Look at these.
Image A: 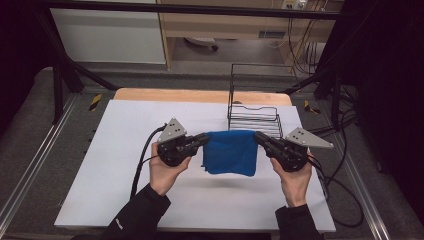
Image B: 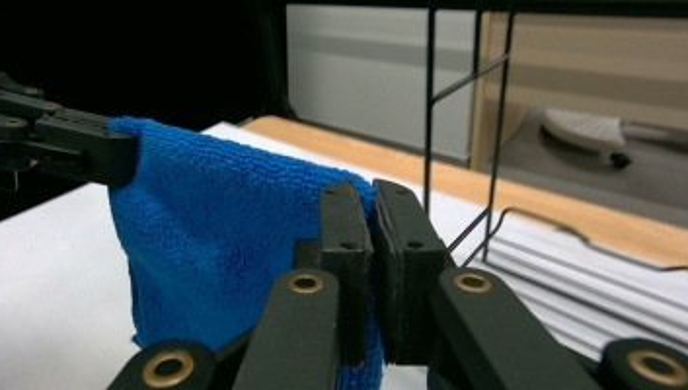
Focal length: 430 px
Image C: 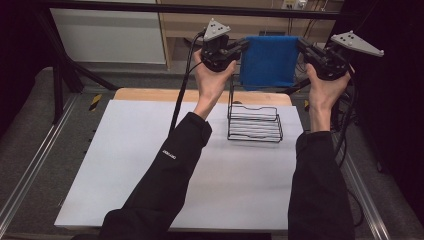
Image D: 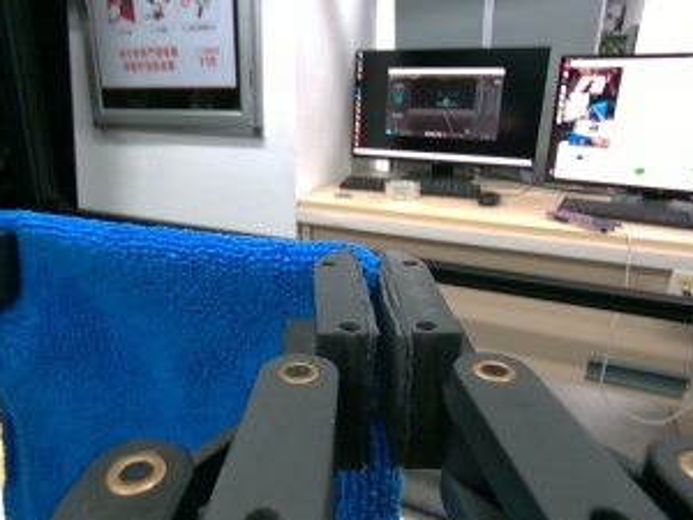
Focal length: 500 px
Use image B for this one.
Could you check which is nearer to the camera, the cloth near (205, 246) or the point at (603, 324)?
It looks like the cloth near (205, 246) is nearer.

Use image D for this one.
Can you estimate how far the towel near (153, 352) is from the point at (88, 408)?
I get 1.5 in.

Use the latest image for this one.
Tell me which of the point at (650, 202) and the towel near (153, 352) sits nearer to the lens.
It looks like the towel near (153, 352) is nearer.

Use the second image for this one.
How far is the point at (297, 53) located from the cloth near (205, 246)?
76.8 in or so.

